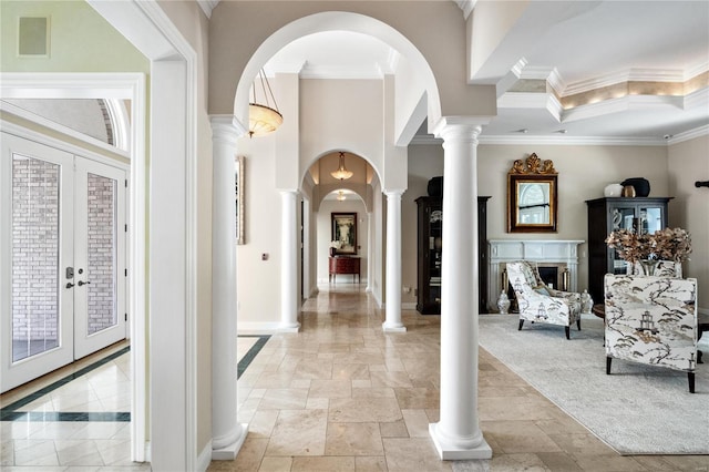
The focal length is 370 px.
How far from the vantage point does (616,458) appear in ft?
7.43

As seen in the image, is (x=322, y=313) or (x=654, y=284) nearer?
(x=654, y=284)

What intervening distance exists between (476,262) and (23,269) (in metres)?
3.98

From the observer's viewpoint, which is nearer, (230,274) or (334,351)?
(230,274)

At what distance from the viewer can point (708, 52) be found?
4.54m

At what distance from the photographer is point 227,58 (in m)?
2.26

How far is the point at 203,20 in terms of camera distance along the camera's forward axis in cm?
219

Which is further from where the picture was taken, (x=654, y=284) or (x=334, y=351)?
(x=334, y=351)

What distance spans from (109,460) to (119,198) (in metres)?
3.14

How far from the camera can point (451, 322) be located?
2367mm

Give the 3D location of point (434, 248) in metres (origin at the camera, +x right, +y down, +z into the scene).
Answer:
(1.43, 0.23, 6.57)

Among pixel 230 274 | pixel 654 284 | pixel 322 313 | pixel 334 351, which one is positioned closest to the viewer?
pixel 230 274

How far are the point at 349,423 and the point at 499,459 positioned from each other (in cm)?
101

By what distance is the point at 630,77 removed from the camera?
5152 millimetres

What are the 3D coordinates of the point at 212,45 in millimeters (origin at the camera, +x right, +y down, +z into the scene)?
(-871, -1163, 2258)

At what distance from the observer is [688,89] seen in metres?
5.11

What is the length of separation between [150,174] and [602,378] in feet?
13.7

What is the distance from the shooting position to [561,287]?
6609 millimetres

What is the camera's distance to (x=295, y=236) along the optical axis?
5.44 m

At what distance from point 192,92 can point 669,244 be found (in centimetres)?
432

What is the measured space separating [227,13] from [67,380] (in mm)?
3522

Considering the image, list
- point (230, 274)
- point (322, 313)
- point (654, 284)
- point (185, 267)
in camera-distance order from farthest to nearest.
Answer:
point (322, 313)
point (654, 284)
point (230, 274)
point (185, 267)

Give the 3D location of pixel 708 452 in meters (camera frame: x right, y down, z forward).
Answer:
(2.22, 1.36, 2.31)
